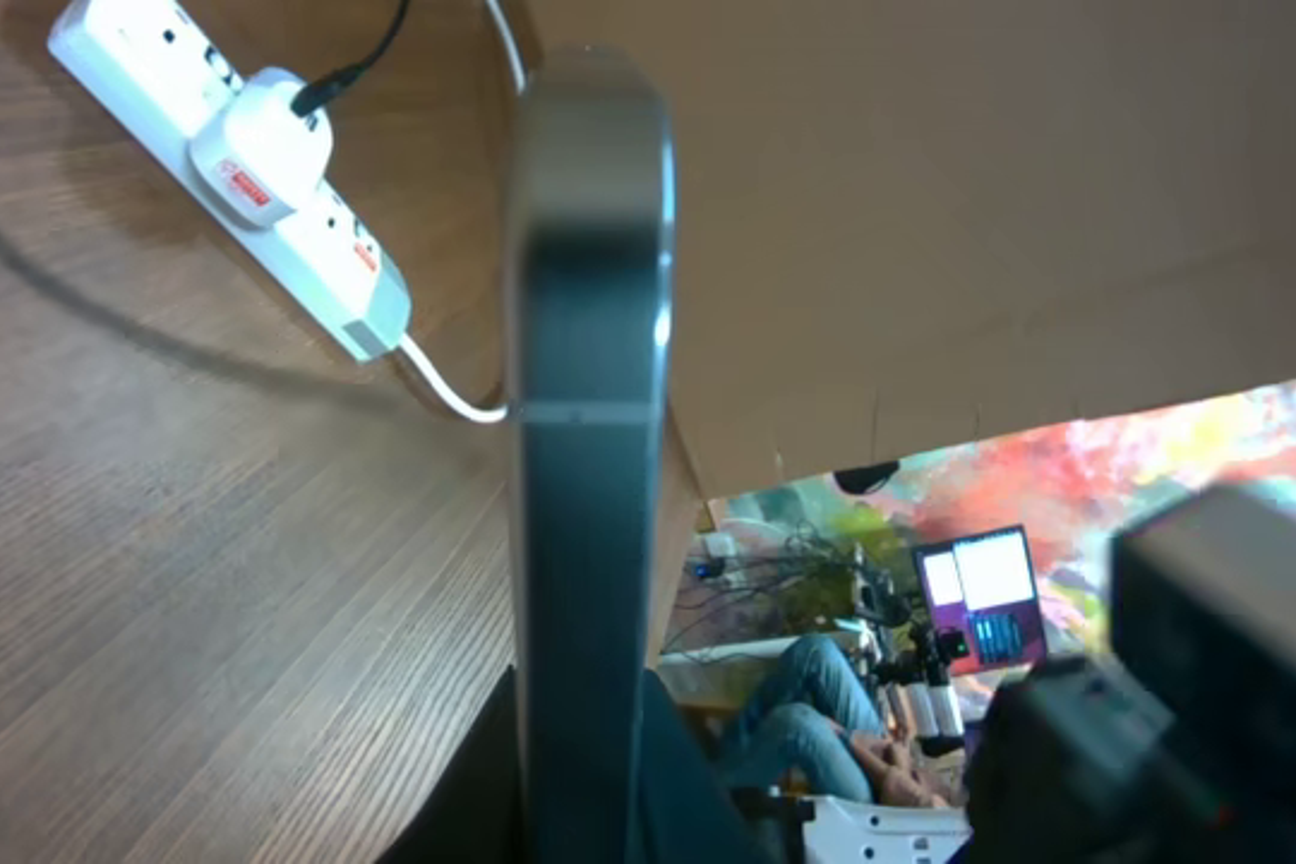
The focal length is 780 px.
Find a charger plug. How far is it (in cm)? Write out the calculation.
Pixel: (262, 147)
Edges: (222, 198), (307, 113)
Span in pixels = √((307 − 222)² + (198 − 113)²) = 120 px
Physical span ≈ 5.4 cm
Distance = focal length × physical span ÷ span in pixels = 780 × 5.4 ÷ 120 = 35.1 cm
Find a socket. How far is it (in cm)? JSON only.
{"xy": [130, 46], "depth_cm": 31.5}
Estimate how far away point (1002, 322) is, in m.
0.816
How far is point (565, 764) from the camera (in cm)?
6.1
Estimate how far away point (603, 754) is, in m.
0.061
